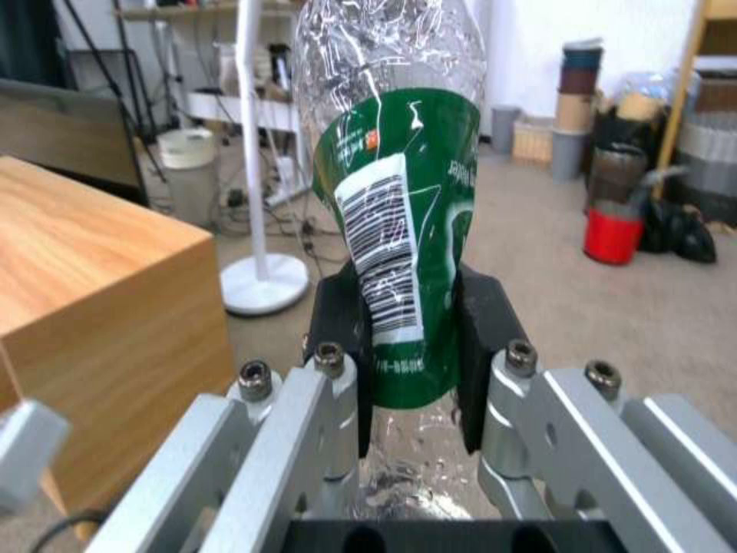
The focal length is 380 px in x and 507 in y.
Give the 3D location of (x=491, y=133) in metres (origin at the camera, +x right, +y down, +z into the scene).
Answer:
(0.969, -0.866, 2.973)

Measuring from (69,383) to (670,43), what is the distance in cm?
324.8

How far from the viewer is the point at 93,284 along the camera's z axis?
520mm

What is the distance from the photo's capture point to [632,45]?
2496 mm

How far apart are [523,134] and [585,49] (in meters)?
0.564

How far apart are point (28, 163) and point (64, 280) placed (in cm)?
76.2

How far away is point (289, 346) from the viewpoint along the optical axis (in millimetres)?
1092

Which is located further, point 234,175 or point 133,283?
point 234,175

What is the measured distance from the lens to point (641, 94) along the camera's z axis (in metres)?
1.941

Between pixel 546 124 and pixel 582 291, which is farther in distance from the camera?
pixel 546 124

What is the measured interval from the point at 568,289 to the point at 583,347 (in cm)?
29.3

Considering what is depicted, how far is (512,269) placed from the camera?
4.818ft

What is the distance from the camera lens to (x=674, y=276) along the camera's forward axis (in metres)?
1.413

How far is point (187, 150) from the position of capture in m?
1.516

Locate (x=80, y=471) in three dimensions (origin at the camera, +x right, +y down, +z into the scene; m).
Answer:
(-0.411, 0.207, 0.525)

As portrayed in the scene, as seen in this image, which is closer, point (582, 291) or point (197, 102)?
point (582, 291)

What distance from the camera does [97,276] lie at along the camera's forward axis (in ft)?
1.758
